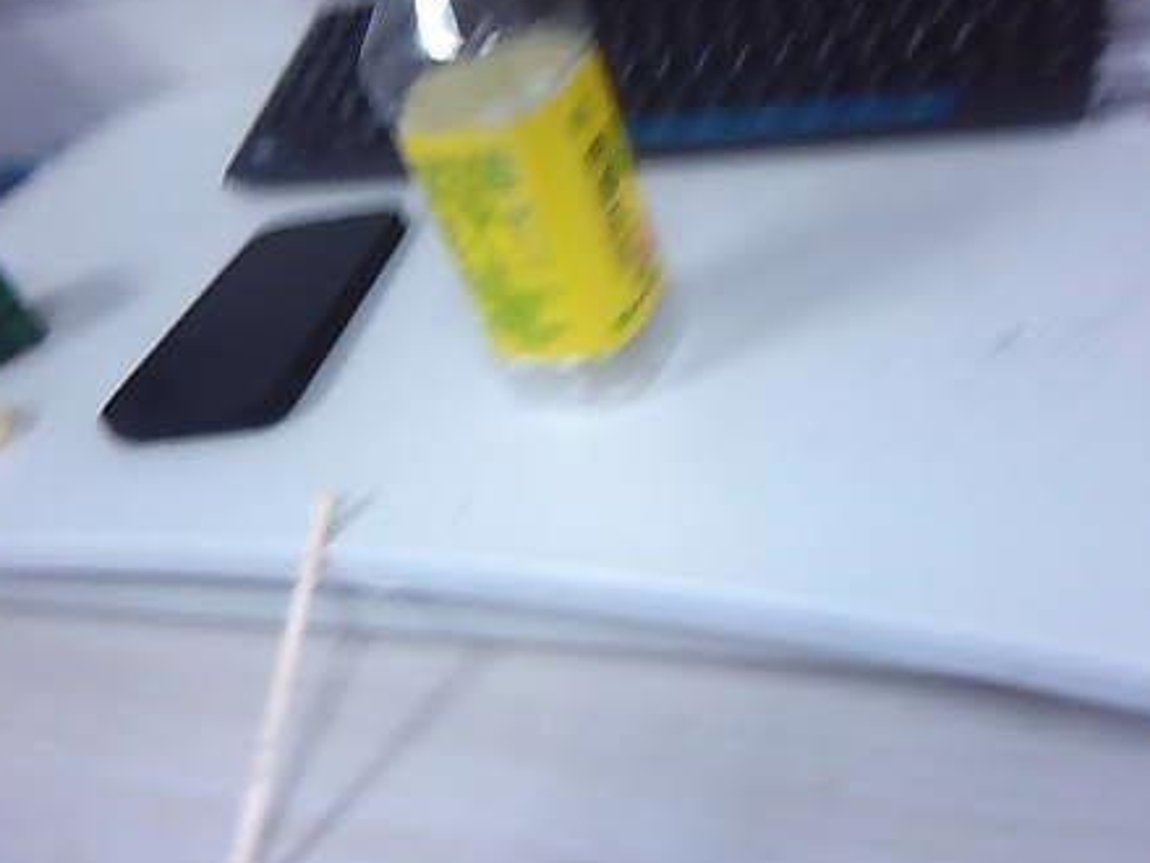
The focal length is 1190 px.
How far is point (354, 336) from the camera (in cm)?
48.5
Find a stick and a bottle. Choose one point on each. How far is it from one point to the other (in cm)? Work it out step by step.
Stick: at (270, 749), depth ≈ 39.2 cm
Bottle: at (484, 71), depth ≈ 32.7 cm
Gap across the image ≈ 21.6 cm
Depth gap = 39.2 − 32.7 = 6.5 cm
Straight-line distance = √(gap across the image² + depth gap²) = √(21.6² + 6.5²) = 22.6 cm
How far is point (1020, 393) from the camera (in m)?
0.340
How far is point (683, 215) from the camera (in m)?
0.484
